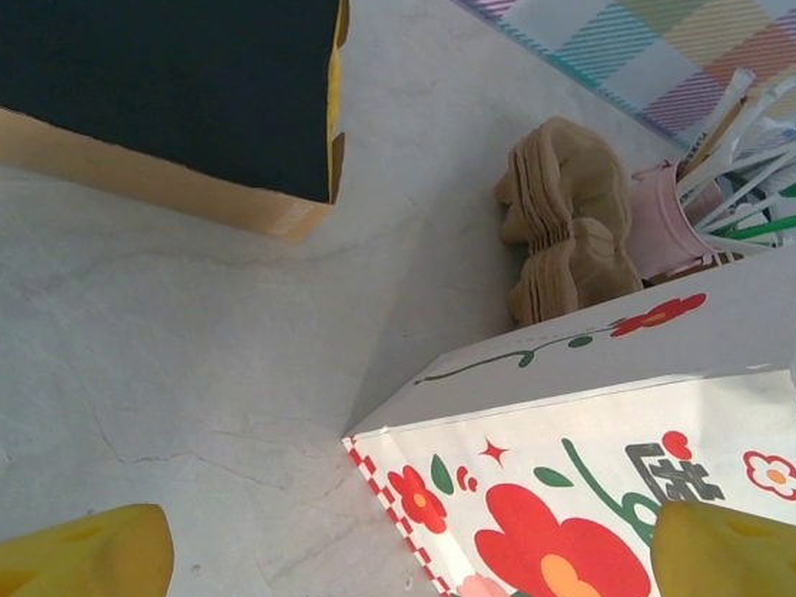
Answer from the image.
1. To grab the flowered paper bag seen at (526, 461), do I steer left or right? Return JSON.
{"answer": "right"}
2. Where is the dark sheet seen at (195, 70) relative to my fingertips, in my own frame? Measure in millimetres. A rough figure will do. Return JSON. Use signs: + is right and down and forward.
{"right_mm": -125, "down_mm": -60, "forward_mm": 296}
